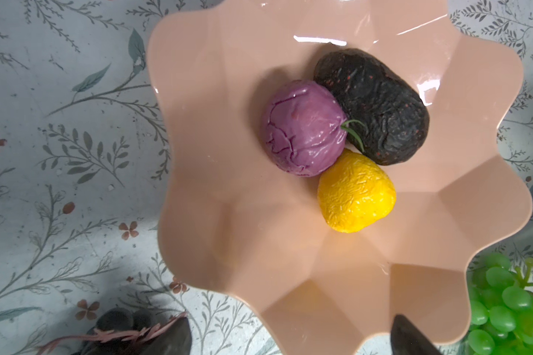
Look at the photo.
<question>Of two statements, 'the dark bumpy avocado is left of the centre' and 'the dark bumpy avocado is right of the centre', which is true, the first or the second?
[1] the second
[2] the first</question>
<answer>1</answer>
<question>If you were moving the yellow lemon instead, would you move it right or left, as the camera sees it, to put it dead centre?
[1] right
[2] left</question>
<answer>2</answer>
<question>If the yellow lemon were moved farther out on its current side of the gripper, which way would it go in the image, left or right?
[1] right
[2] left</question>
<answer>1</answer>
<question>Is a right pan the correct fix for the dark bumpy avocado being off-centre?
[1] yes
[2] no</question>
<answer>1</answer>
